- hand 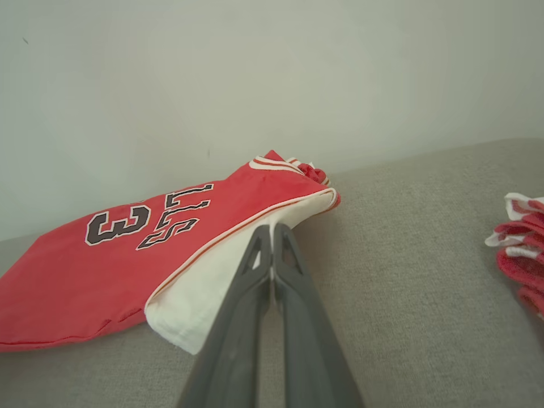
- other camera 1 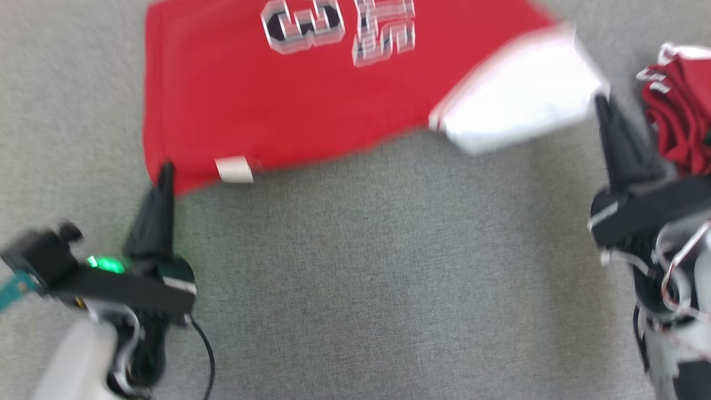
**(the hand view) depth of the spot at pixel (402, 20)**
About 375 mm from the camera.

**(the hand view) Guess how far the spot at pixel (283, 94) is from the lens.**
Looks like 440 mm.

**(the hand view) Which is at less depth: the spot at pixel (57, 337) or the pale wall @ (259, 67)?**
Looks like the spot at pixel (57, 337).

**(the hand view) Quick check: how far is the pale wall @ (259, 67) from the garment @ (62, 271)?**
Roughly 363 mm.

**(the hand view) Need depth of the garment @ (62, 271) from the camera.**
Its depth is about 303 mm.

